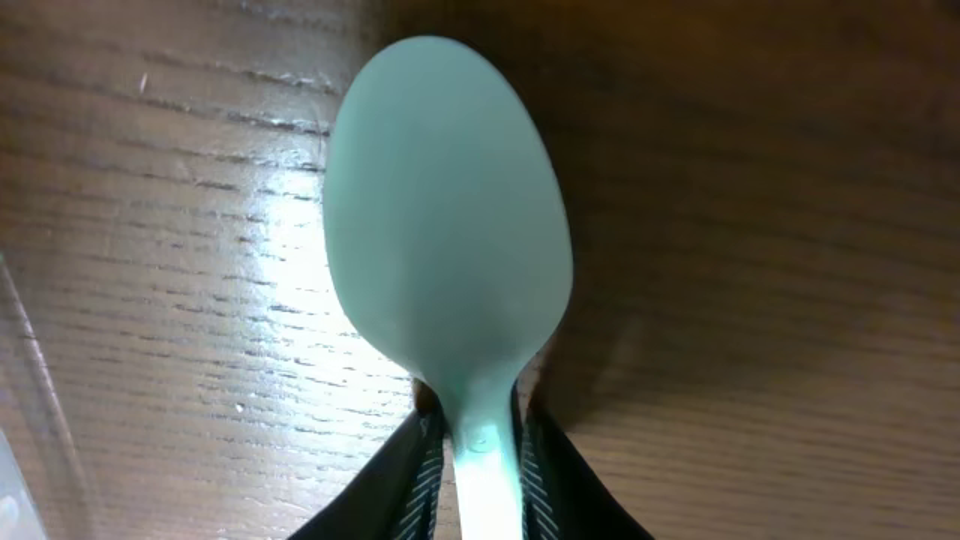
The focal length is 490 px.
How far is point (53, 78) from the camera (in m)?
0.06
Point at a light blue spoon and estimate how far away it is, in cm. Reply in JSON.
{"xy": [444, 218], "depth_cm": 7.1}
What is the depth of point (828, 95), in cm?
6.3
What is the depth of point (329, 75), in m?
0.06
